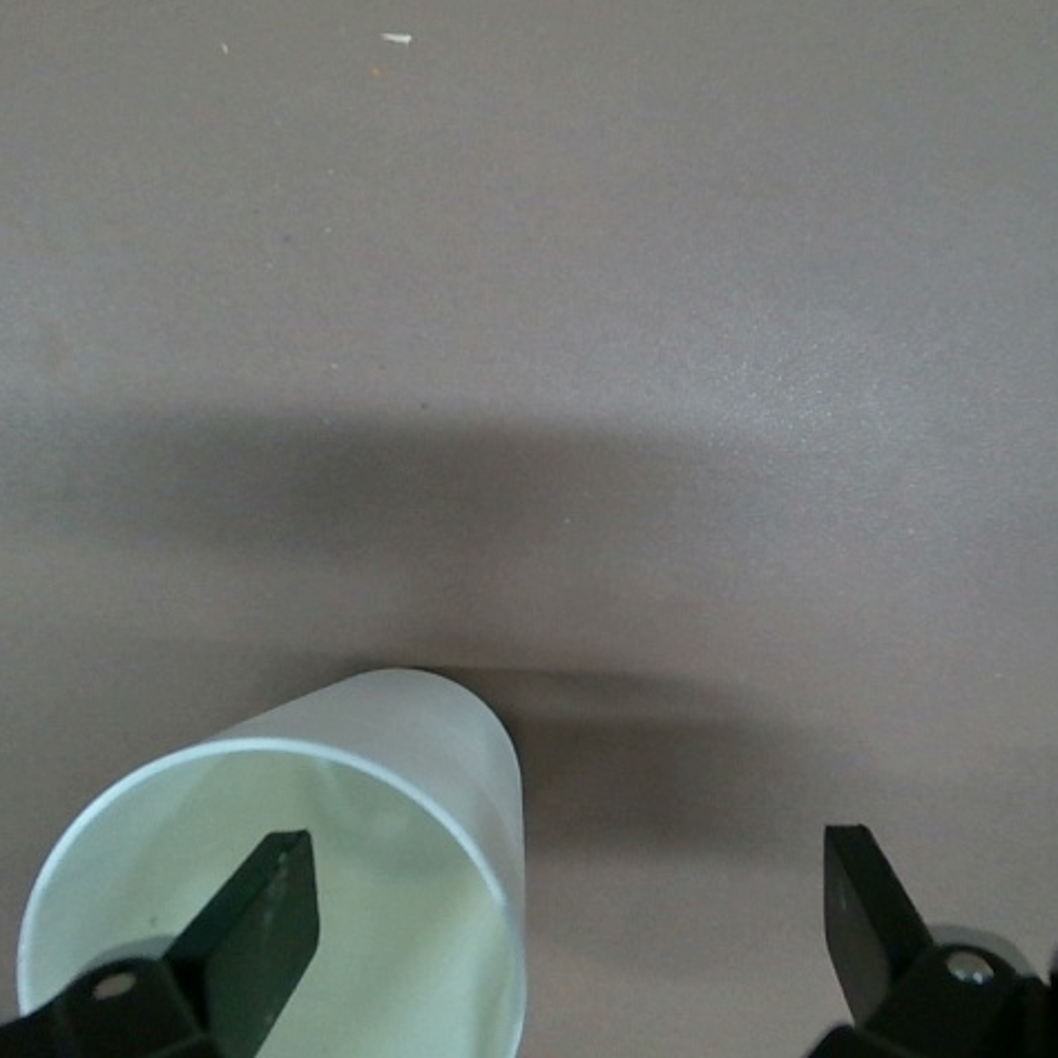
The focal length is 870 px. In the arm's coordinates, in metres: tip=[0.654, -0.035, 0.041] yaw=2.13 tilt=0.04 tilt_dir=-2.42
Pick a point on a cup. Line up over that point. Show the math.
Cup: pixel (389, 762)
Spot straight below the gripper: (579, 763)
Gap right in the image: about -0.024 m
Gap up in the image: about 0.027 m
Image right, in the arm's axes = (cos(yaw), sin(yaw)) = (cos(2.13), sin(2.13)) = (-0.531, 0.848)
Image up, in the arm's axes = (-sin(yaw), cos(yaw)) = (-0.848, -0.531)
Move = gap right * image right + gap up * image up = -0.024 * (-0.531, 0.848) + 0.027 * (-0.848, -0.531) = (-0.010, -0.035) m
Target = tip + move = (0.654, -0.035) + (-0.010, -0.035) = (0.644, -0.070) m
Distance to move = sqrt((-0.010)^2 + (-0.035)^2) = 0.036 m
Lined up before the move (within 0.02 m)? 0.036 >= 0.02, so no
